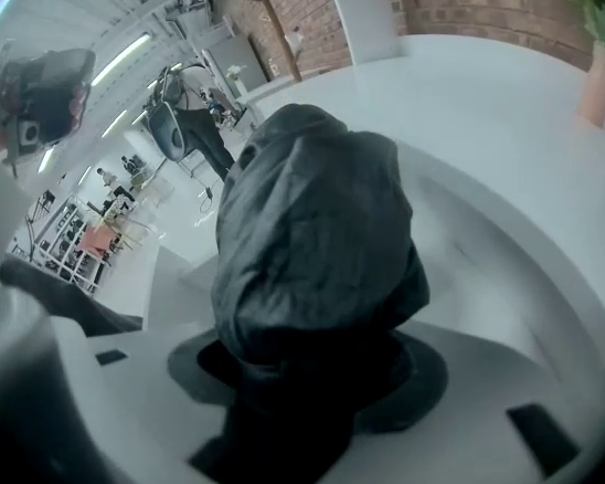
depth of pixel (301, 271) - 7.2 centimetres.
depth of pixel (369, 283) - 7.5 centimetres.
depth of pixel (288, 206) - 6.9 centimetres.
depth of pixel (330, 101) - 19.4 centimetres.
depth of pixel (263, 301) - 6.9 centimetres.
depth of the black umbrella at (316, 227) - 7.1 centimetres.
